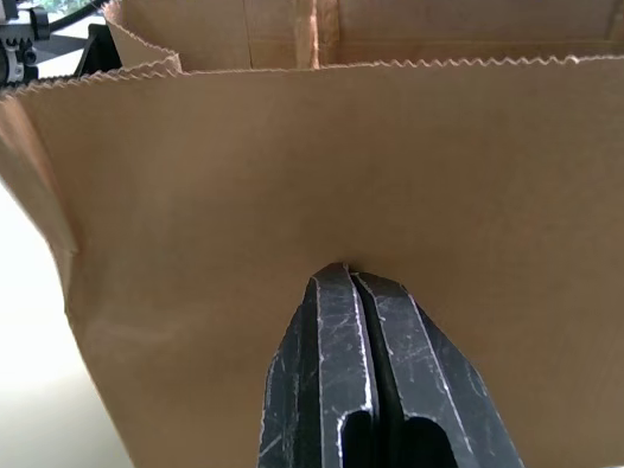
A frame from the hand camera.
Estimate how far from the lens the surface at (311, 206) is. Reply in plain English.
Along the camera's viewing axis, the surface at (311, 206) is 9.6 centimetres out.
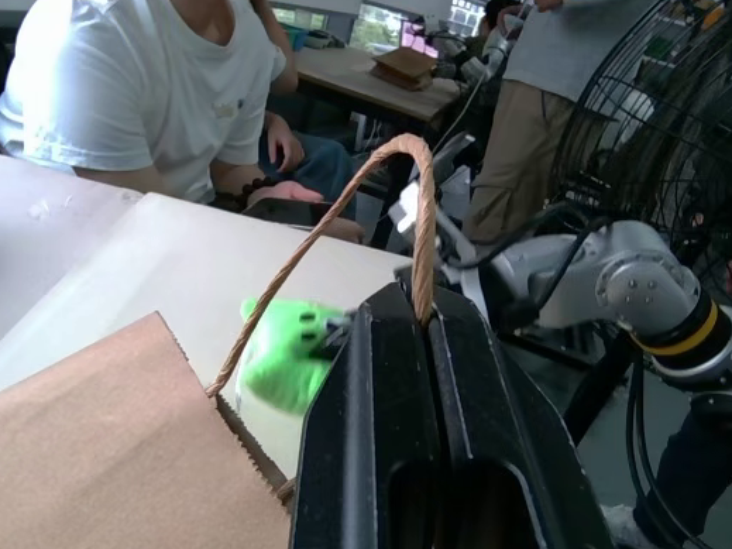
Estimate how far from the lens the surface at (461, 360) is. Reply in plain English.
Along the camera's viewing axis, the surface at (461, 360) is 7.0 centimetres out.
